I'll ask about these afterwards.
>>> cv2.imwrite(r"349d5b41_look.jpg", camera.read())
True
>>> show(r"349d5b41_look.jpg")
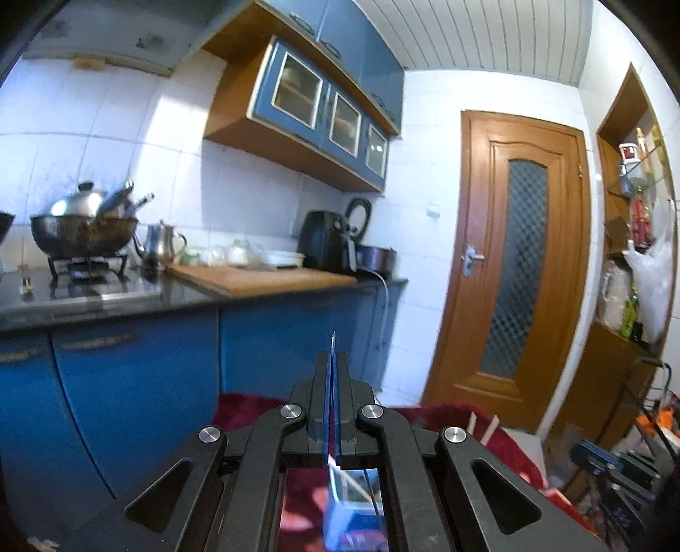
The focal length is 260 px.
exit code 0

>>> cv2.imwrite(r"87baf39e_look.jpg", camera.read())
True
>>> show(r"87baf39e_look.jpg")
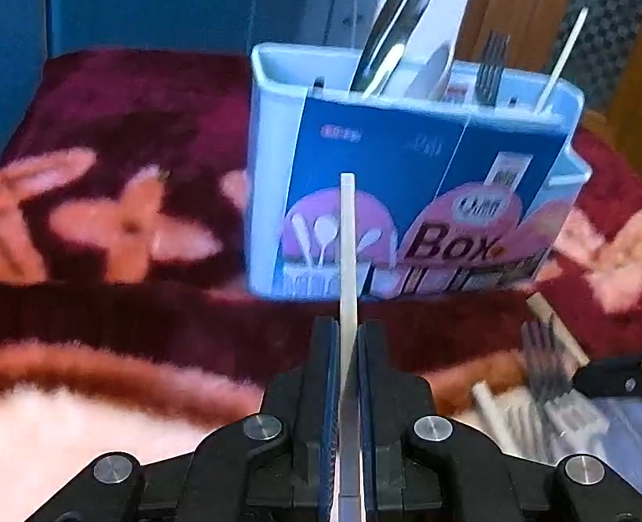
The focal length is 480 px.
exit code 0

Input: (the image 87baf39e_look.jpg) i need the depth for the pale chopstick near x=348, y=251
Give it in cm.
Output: 14
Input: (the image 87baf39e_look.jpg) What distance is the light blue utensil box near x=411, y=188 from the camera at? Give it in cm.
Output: 20
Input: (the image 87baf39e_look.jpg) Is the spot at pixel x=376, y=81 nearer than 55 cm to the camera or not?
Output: yes
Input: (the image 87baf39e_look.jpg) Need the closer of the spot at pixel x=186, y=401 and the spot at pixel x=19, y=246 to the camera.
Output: spot at pixel x=186, y=401
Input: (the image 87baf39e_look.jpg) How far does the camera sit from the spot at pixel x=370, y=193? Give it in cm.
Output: 21
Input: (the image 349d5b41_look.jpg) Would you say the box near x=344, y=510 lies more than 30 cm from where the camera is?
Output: no
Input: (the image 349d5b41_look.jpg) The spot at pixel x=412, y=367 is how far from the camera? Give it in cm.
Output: 159
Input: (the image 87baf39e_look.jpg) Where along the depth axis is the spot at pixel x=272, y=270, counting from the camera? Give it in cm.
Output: 24
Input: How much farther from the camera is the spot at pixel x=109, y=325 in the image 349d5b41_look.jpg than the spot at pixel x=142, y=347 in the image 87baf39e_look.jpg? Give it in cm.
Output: 12
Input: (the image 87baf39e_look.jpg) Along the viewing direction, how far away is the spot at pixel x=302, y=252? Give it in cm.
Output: 23
